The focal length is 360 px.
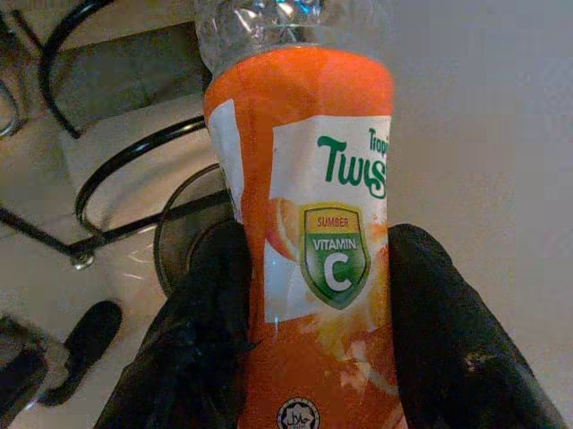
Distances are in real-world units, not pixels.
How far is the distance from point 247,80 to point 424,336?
0.065 meters

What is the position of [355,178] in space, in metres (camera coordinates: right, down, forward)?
(0.015, -0.007, 0.081)

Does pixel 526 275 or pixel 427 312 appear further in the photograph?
pixel 526 275

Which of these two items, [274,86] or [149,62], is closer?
[274,86]

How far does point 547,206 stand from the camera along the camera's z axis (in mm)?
220

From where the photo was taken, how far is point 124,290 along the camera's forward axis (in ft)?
2.149

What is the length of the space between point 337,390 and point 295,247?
30 millimetres

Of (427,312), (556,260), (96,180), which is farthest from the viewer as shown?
(96,180)

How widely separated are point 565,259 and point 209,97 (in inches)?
9.36

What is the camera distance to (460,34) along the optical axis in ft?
0.763

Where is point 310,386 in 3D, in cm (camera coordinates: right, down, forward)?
(0.5, 3.6, 7.3)

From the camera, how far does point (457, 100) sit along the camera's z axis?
254mm

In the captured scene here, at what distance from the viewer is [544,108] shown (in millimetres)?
202

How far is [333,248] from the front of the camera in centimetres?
7.8

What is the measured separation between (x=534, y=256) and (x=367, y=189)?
0.218 m

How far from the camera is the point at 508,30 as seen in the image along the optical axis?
20.5 cm

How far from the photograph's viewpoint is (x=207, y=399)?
0.200ft

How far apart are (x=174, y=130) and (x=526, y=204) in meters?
0.379

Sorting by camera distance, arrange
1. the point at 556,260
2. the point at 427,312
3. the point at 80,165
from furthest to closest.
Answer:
1. the point at 80,165
2. the point at 556,260
3. the point at 427,312

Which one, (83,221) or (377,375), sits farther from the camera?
(83,221)

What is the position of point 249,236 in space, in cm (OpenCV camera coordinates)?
(-0.9, 0.6, 8.3)

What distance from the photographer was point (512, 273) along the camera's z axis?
0.856 feet

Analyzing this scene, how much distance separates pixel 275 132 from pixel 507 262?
250 millimetres
